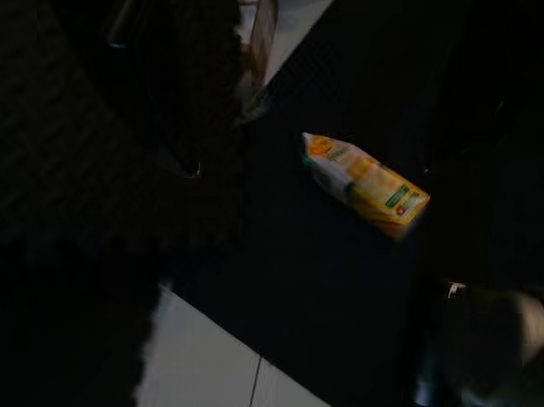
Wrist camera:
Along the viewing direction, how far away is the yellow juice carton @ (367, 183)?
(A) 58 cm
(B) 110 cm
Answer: (A)
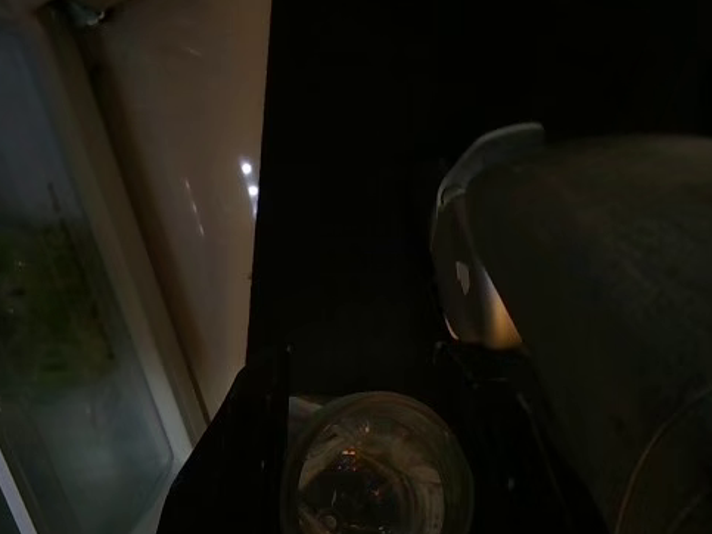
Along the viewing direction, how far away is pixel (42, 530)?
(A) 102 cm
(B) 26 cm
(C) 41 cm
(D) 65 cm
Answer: (C)
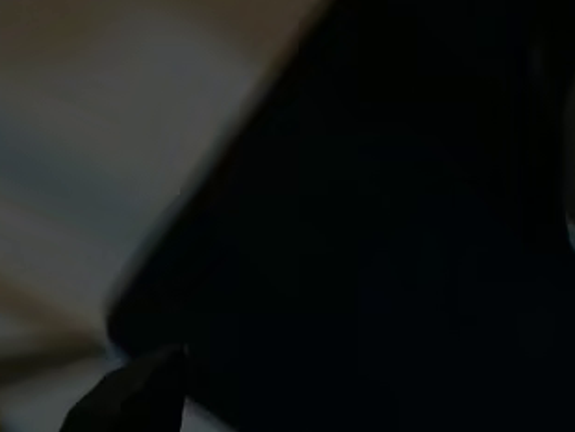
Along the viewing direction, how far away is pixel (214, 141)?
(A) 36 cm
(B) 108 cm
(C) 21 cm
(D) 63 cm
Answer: (D)
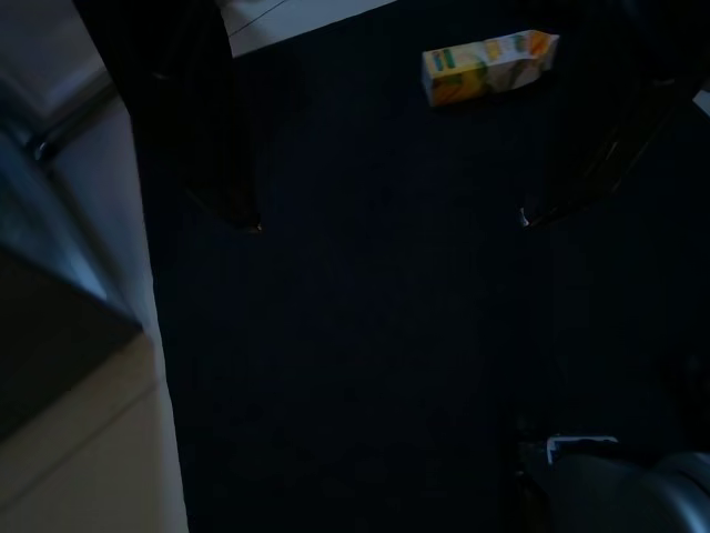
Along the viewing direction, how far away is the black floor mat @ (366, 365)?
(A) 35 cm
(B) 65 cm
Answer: (B)
